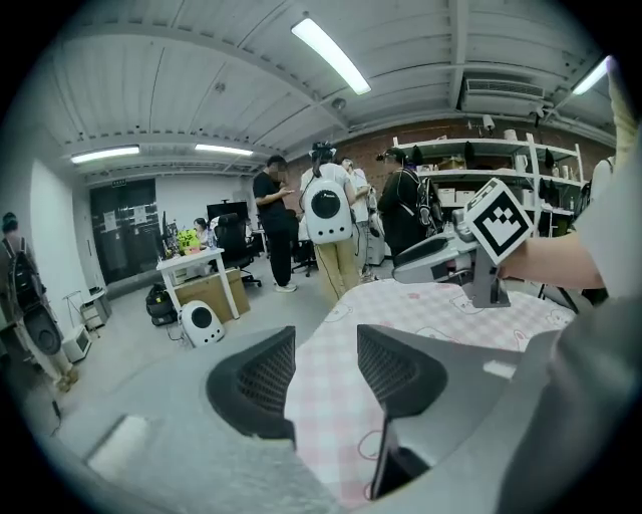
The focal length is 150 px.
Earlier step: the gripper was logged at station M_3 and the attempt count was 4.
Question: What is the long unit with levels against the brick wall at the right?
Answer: White shelves

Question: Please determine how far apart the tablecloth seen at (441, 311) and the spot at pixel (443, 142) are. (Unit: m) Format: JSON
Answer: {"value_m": 2.32}

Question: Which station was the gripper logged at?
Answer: The gripper was logged at station M_3.

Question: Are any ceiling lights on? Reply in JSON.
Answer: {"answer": "yes"}

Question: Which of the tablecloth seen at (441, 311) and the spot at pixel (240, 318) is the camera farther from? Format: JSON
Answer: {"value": "spot at pixel (240, 318)"}

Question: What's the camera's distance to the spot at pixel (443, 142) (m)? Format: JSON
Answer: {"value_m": 1.37}

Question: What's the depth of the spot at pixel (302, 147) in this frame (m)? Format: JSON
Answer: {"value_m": 3.21}

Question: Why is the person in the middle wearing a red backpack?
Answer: The backpack is white, not red.

